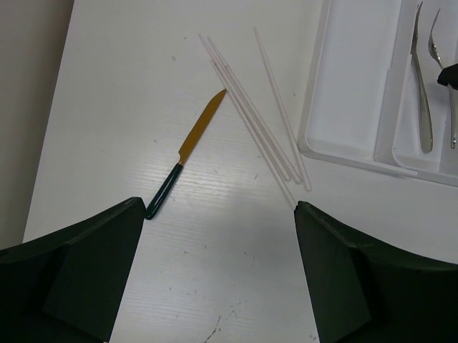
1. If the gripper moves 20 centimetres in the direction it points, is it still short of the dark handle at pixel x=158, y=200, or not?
no
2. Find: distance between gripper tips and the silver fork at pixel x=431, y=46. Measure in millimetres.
Distance is 395 millimetres.
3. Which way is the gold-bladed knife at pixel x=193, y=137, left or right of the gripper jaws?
Should be left.
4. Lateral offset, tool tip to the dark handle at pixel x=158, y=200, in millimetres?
About 84 millimetres left, I think.
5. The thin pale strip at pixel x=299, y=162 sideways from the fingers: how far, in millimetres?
Probably 95 millimetres right.
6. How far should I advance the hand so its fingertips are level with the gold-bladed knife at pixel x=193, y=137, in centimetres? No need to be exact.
About 19 centimetres along the axis.
